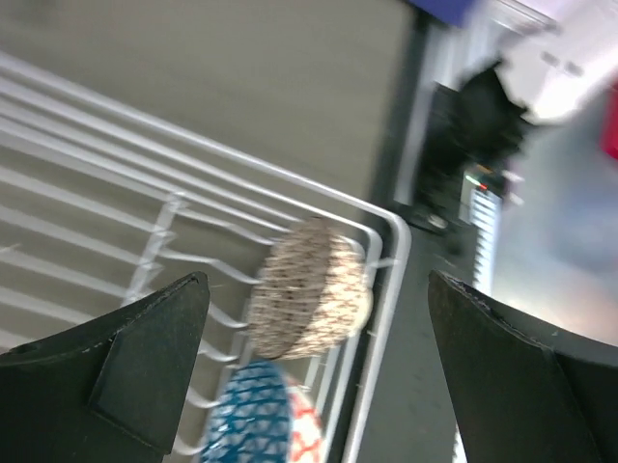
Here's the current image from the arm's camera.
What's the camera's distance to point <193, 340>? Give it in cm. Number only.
13.3

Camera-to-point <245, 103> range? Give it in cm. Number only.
41.3

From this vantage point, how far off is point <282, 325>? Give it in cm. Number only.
27.7

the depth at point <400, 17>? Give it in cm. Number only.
50.7

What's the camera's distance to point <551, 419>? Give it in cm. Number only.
6.9

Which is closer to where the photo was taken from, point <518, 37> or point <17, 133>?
point <17, 133>

